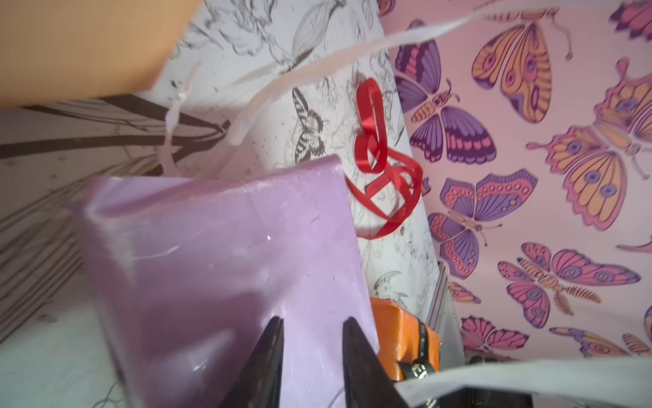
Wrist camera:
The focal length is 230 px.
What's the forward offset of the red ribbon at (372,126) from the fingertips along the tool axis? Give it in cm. 30.4 centimetres.
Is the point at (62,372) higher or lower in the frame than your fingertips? Lower.
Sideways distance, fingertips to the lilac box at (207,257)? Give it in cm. Left by 4.0 centimetres.
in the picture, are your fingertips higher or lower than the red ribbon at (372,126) Lower.
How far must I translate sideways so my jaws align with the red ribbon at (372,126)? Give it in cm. Right by 8.9 centimetres.
